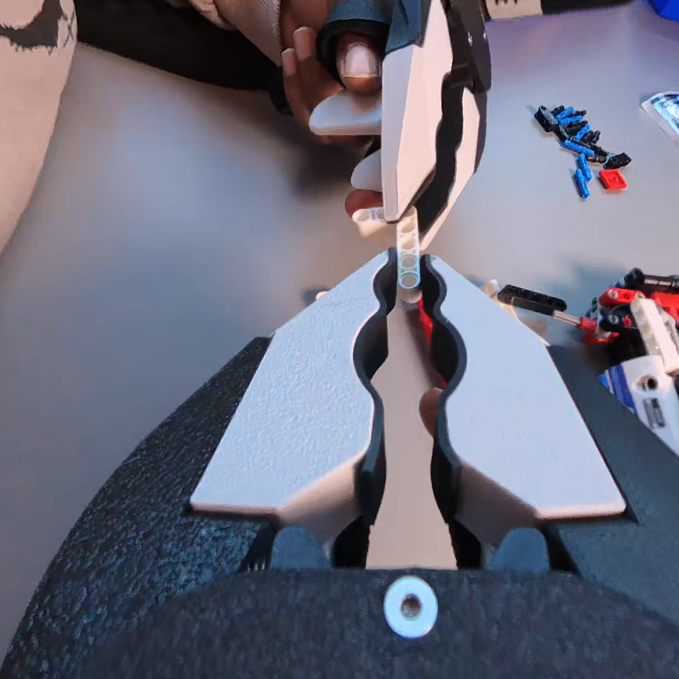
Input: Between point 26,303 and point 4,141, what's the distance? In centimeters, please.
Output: Approximately 7.5 centimeters.
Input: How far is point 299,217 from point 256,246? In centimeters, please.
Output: About 3.0 centimeters, straight-line.
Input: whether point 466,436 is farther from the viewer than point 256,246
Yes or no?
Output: no
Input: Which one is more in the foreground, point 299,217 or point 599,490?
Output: Point 599,490 is in front.
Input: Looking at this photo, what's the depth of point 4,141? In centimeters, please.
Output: 21.9 centimeters, roughly.
